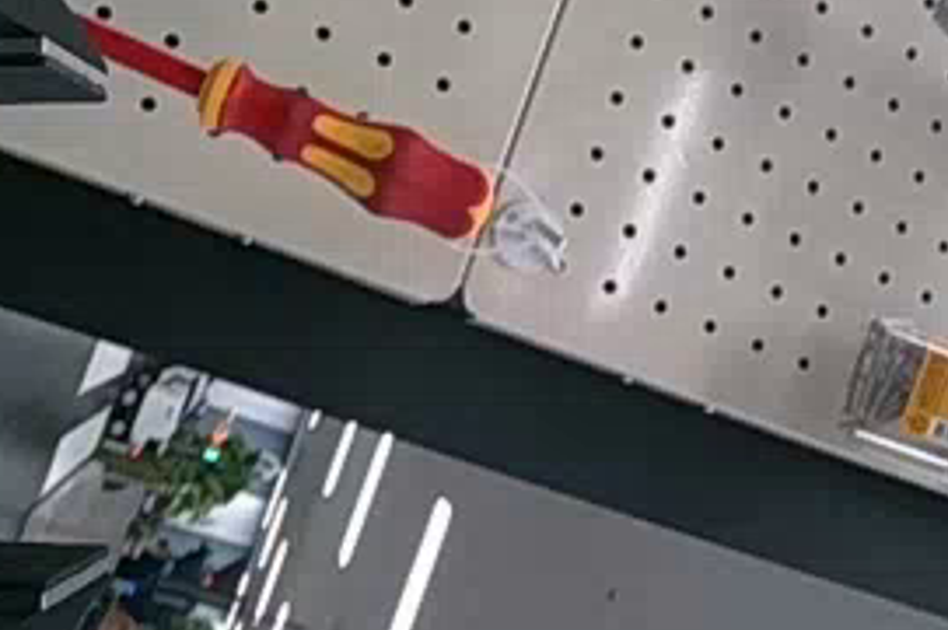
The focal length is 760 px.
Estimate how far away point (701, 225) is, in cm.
37.9
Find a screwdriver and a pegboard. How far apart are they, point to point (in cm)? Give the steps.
Screwdriver: pixel (397, 173), depth ≈ 24.4 cm
Pegboard: pixel (799, 187), depth ≈ 38.9 cm
Offset across the image ≈ 19.8 cm
Depth offset = 38.9 − 24.4 = 14.5 cm
Straight-line distance = √(offset across the image² + depth offset²) = √(19.8² + 14.5²) = 24.5 cm
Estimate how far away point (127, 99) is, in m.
0.323
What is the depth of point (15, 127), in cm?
31.4
